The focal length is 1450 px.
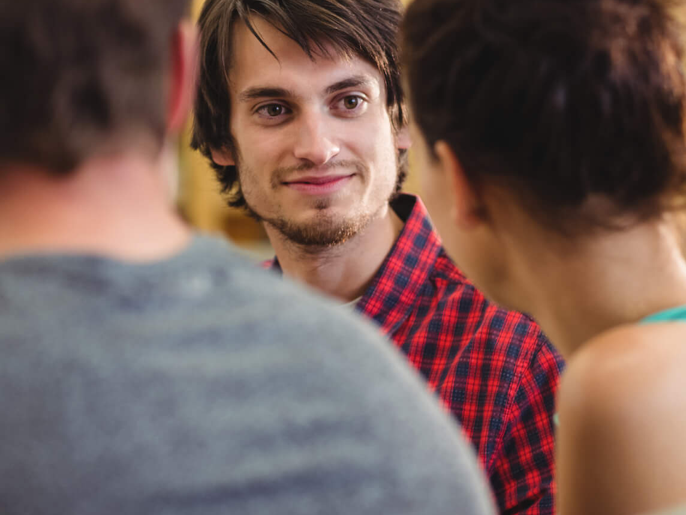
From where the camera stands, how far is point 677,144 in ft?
3.44

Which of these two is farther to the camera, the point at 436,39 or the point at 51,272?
the point at 436,39

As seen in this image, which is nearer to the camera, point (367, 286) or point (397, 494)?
point (397, 494)

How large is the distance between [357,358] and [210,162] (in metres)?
0.95

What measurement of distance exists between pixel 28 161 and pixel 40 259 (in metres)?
0.06

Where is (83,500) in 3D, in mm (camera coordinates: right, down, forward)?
(-130, 122, 726)

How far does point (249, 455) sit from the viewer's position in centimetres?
77

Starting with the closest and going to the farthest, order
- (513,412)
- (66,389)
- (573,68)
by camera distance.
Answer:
(66,389) < (573,68) < (513,412)

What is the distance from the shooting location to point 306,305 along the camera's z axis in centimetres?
84

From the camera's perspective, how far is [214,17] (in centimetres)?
163

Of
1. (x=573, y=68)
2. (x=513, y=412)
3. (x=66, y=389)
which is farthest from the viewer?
(x=513, y=412)

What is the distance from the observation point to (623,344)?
1043 millimetres

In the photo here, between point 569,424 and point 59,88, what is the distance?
0.45 metres

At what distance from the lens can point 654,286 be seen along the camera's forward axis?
1102 mm

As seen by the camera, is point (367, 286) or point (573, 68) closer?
point (573, 68)

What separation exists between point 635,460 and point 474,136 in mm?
248

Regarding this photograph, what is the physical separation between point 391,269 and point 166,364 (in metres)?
0.86

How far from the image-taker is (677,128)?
1045 mm

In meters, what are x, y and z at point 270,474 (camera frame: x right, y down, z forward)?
(-0.04, 0.11, 0.77)

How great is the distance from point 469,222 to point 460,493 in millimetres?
301

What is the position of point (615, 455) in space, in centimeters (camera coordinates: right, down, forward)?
(18, 13, 102)

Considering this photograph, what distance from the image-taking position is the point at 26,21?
781mm

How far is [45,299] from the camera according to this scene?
0.77 m
